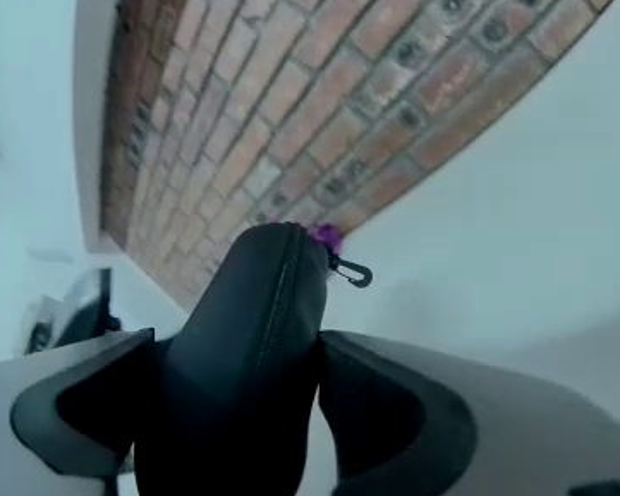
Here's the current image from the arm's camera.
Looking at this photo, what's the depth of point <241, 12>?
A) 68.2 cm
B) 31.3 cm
B)
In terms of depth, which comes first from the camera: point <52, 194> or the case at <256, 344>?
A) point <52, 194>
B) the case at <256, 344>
B)
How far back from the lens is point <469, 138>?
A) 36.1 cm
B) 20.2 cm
A)
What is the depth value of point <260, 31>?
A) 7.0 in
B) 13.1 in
B)
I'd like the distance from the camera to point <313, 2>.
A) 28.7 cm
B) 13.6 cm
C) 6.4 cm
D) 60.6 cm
A)
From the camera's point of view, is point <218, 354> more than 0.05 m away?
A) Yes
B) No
A)
